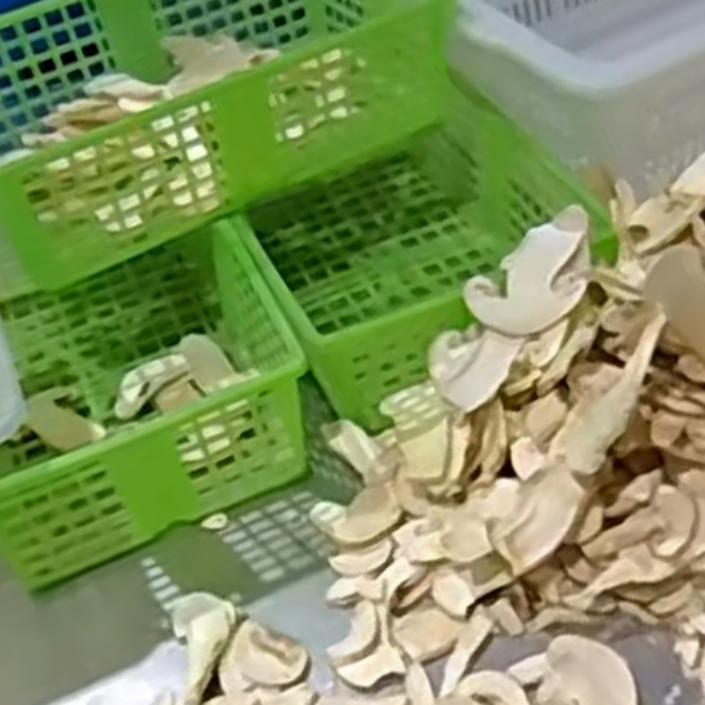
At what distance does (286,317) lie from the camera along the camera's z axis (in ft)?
2.30

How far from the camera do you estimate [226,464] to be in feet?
2.35

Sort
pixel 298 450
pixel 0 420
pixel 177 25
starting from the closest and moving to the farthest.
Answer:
pixel 0 420
pixel 298 450
pixel 177 25

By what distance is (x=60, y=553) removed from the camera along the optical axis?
69.0 cm

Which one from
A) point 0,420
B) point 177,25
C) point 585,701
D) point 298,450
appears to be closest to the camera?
point 585,701

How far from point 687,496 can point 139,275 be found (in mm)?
488

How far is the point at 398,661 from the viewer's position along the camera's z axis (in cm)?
61.3

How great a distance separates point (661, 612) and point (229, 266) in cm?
35.8

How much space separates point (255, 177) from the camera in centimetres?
77.4

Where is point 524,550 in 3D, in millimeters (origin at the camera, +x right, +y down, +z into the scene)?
(91, 104, 599)

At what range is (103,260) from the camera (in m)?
0.74

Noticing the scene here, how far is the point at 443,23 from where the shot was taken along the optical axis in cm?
80.5

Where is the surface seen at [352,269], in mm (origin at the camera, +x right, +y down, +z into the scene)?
(0, -65, 888)

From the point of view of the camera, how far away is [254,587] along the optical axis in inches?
26.93

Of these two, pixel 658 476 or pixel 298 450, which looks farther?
pixel 298 450

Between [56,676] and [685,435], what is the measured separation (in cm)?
40.6

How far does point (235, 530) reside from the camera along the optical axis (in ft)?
2.34

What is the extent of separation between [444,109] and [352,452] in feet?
0.96

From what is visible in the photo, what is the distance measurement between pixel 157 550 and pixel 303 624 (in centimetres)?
10.5

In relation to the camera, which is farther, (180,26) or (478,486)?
(180,26)

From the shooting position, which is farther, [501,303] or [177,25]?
[177,25]

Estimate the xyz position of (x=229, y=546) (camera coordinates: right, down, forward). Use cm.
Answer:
(-7.4, 11.8, 70.4)

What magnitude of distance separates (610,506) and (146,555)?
0.925 ft
